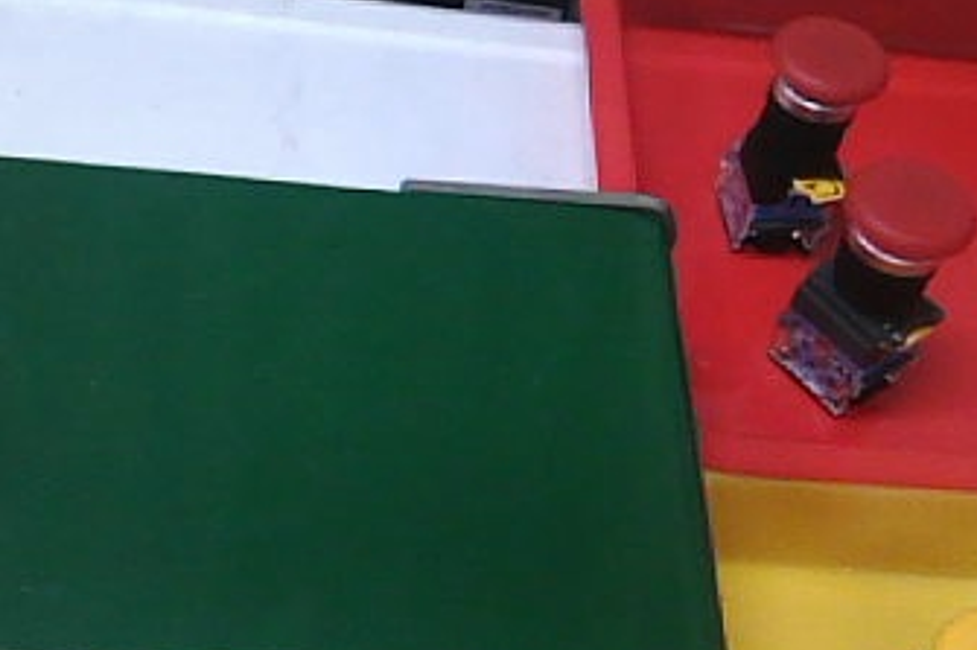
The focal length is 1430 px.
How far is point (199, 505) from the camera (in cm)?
33.1
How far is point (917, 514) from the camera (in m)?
0.413
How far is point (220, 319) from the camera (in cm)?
36.4
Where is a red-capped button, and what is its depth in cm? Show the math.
Location: (829, 59)
Edge pixels: (776, 34), (883, 88)
Size in the image = √((883 − 776)² + (88 − 34)²) = 120 px
Actual size ≈ 3.7 cm
Distance = focal length × actual size / size in the image = 1430 × 3.7 / 120 = 44.1 cm
